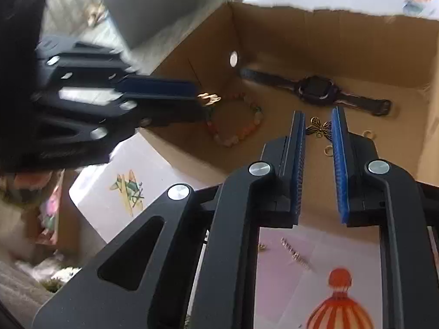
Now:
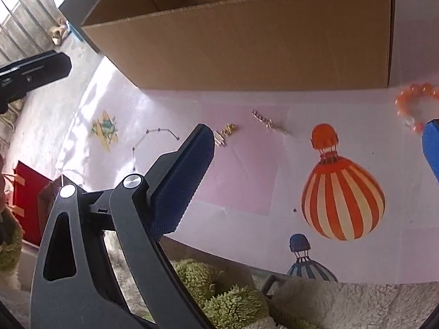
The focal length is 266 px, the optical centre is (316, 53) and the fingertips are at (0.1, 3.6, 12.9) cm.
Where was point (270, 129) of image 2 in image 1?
[296, 261]
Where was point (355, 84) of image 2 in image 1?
[379, 244]
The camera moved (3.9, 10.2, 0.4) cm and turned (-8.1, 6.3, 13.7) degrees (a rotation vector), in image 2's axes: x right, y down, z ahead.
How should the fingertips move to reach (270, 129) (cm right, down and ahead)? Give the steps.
In image 1: (296, 261)
Lens distortion: too large to triangulate
Estimated depth ≈ 21.4 cm
Right of the camera ≈ -3.8 cm
Down from the camera ≈ 6.3 cm
From the fingertips = (right, down, depth) − fingertips = (-3.8, 6.3, 21.4) − (0.1, 3.6, 12.9) = (-3.9, 2.7, 8.5) cm
Would closing now pinch that exact spot? no
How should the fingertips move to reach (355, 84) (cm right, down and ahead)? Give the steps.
In image 1: (379, 244)
Lens distortion: too large to triangulate
Estimated depth ≈ 21.5 cm
Right of the camera = (x − centre x) × depth ÷ focal length = (355 − 316) × 21.5 ÷ 266 = 3.2 cm
Down from the camera = (y − centre y) × depth ÷ focal length = (84 − 53) × 21.5 ÷ 266 = 2.5 cm
From the fingertips = (right, down, depth) − fingertips = (3.2, 2.5, 21.5) − (0.1, 3.6, 12.9) = (3.1, -1.1, 8.6) cm
Would closing now pinch that exact spot? no
